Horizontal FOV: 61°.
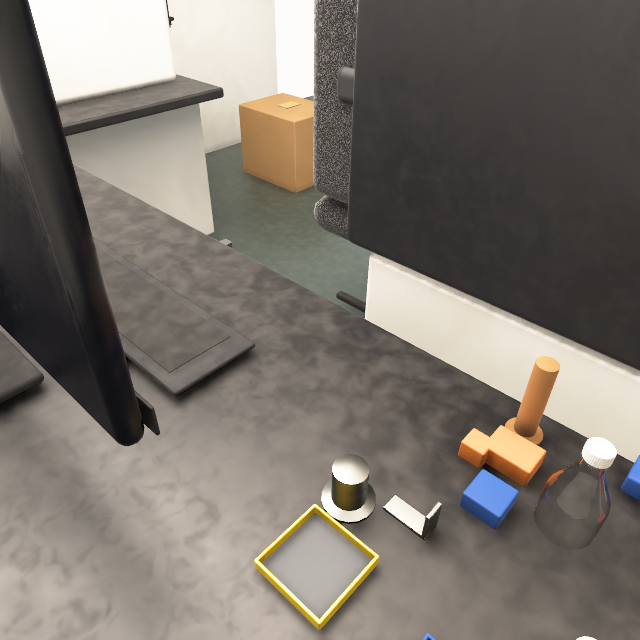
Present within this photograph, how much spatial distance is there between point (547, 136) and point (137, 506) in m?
0.765

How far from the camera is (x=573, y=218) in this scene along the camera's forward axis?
0.831 metres

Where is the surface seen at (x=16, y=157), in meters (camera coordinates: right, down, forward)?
(-0.202, -0.108, 0.360)

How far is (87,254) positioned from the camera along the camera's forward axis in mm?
400

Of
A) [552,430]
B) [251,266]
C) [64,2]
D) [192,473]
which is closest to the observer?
[192,473]

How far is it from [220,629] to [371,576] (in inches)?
6.58

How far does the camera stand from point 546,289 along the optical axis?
0.916 metres

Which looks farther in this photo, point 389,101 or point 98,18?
point 98,18

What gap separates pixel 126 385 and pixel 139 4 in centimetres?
201.6

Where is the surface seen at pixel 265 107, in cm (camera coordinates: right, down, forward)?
(-31.7, -123.6, 314.8)

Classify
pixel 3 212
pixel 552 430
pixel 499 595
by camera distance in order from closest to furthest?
pixel 3 212 → pixel 499 595 → pixel 552 430

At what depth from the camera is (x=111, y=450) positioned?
0.727m

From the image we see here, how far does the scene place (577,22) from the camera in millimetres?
713

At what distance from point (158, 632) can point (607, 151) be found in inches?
32.17

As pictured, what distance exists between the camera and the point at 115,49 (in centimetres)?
200.9

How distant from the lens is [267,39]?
12.098 feet

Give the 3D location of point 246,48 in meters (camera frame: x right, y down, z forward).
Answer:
(-0.488, -1.803, 3.593)

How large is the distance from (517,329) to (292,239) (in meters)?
1.876

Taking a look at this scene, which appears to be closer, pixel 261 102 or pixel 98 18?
pixel 98 18

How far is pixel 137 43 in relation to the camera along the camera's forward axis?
206.0 centimetres

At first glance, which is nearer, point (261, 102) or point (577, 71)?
point (577, 71)

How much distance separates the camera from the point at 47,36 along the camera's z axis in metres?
1.825

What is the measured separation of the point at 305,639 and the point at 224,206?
273.9 cm
